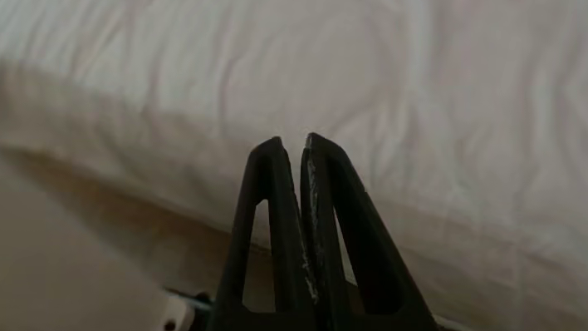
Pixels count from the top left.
The surface at x=223, y=46 is how far from the surface at x=97, y=61, in millimetres? Number only. -> 153
Estimate the camera's range to the surface at x=60, y=33. Answer in millimetres. Number only. -> 587
nearer the camera? the surface at x=433, y=134 or the surface at x=50, y=156 -> surface at x=433, y=134
What's the z-distance of the surface at x=97, y=61 from the camera, in millimetres? Number only. -> 567
If you stretched a string from the surface at x=355, y=47 straight to the surface at x=221, y=31, how long would it be, in millimetres? Number only. -> 136
Say the depth of the surface at x=355, y=47. Answer in millimetres. Number only. -> 480
